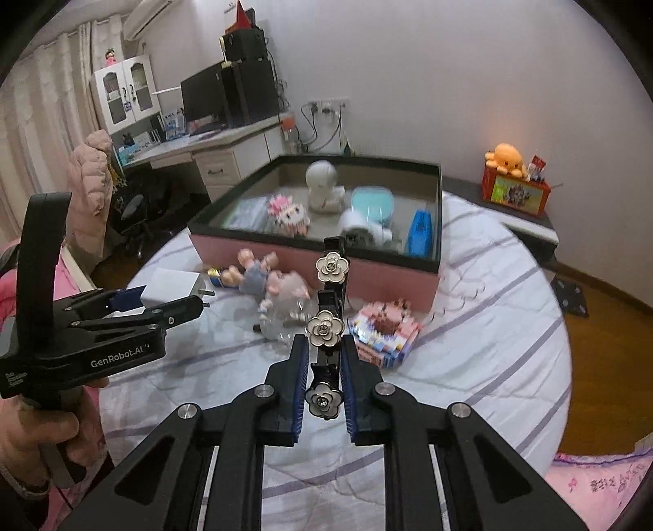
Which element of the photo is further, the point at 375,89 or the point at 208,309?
the point at 375,89

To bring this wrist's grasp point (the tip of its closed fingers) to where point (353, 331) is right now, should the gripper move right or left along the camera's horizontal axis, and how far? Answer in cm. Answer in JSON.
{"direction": "right", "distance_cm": 2.3}

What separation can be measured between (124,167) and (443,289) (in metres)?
2.428

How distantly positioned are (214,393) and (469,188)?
4.211 ft

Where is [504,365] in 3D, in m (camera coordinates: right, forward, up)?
(0.151, 0.159, -0.070)

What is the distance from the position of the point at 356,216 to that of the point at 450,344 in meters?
0.145

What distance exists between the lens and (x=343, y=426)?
153 mm

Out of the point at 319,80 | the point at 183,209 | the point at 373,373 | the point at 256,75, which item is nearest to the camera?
the point at 373,373

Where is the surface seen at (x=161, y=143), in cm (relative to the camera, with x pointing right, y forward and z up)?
(-142.7, 166.3, 121.5)

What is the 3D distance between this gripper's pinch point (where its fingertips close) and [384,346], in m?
0.063

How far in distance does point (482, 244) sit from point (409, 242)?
0.104 m

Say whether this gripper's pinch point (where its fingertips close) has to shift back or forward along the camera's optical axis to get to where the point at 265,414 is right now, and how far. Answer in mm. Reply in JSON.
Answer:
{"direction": "back", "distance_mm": 60}

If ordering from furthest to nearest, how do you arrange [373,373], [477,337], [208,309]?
[208,309] > [477,337] > [373,373]

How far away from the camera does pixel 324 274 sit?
12.3 cm

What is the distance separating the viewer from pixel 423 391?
161 mm

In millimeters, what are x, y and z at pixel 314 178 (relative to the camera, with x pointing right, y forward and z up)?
(-9, 309, 133)

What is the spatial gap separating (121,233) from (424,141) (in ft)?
7.150

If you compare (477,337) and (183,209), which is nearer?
(477,337)

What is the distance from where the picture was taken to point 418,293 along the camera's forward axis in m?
0.200

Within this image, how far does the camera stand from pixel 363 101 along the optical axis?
1.058m

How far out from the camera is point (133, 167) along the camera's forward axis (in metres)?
1.554

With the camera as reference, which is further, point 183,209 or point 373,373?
point 183,209

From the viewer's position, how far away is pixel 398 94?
3.126 feet

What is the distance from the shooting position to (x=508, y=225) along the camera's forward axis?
79.6 cm

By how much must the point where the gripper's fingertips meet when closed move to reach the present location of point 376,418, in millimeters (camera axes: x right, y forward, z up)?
(15, -64, -5)

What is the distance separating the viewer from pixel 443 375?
0.167 metres

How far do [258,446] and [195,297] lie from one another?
0.149 metres
